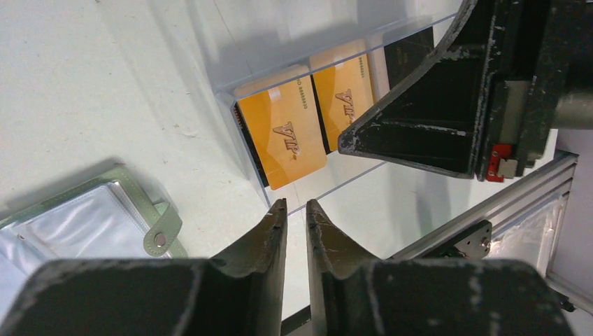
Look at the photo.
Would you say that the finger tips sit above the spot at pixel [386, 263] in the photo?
yes
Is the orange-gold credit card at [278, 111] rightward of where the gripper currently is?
no
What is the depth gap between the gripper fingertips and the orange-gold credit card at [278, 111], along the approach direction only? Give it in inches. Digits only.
4.0
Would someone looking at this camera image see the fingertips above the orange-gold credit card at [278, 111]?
no
